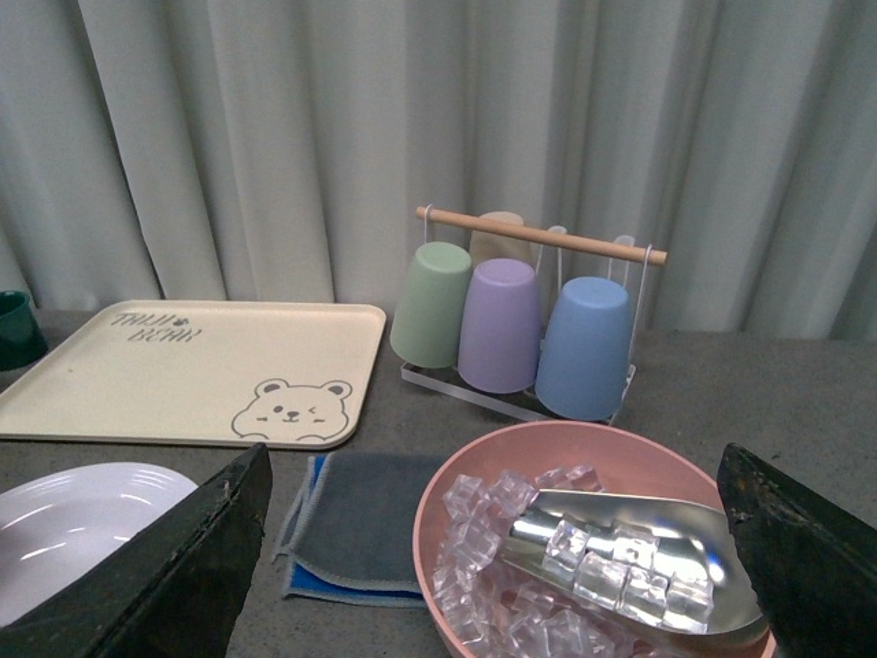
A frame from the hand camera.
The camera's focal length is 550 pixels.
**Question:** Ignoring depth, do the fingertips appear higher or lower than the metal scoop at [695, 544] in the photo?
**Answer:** Higher.

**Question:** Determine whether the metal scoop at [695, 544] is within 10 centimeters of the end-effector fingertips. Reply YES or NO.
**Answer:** NO.

